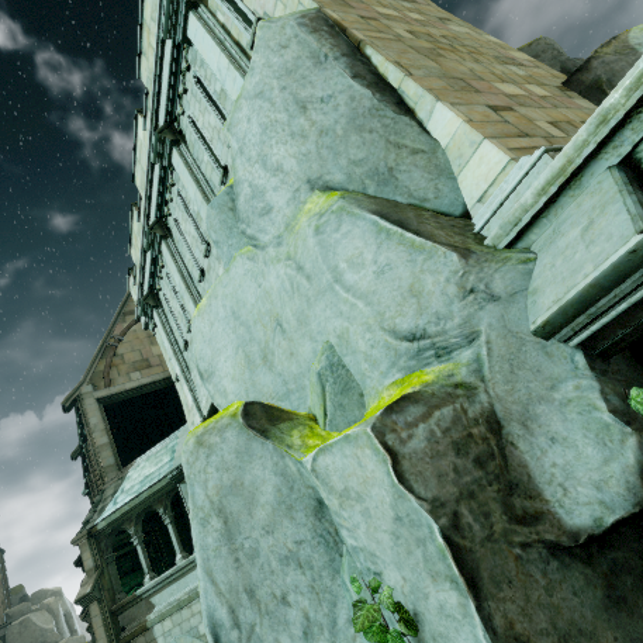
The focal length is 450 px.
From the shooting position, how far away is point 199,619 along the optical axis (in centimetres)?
1378

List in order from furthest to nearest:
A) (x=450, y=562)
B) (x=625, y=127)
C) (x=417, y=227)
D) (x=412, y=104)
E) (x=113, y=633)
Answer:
(x=113, y=633)
(x=412, y=104)
(x=417, y=227)
(x=625, y=127)
(x=450, y=562)

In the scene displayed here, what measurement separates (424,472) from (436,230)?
6.74 ft

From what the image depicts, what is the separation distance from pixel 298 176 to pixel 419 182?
54.7 inches

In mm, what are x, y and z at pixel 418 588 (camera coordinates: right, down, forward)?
(567, 1581, 2813)

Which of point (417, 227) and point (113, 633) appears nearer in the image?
point (417, 227)

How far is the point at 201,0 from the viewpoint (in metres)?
8.42

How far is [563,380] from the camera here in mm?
3108

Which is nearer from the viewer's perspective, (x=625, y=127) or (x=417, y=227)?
(x=625, y=127)

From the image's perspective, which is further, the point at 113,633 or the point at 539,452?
the point at 113,633

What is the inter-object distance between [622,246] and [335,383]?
92.9 inches

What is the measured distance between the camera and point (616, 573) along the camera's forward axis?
2915 mm

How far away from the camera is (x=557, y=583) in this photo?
9.09ft

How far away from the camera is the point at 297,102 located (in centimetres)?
517

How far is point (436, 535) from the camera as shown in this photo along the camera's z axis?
8.91 ft

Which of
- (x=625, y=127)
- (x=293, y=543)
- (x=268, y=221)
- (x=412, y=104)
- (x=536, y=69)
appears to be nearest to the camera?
(x=625, y=127)

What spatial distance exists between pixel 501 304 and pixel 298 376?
7.02 ft

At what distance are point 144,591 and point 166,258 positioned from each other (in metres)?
10.7

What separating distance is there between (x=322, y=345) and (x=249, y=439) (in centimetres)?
109

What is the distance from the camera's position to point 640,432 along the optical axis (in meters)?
2.86

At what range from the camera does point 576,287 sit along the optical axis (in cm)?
280

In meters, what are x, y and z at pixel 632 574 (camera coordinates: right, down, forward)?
(1.88, 1.53, 2.95)

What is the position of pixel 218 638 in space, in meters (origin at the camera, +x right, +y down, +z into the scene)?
(-0.85, 2.57, 3.77)
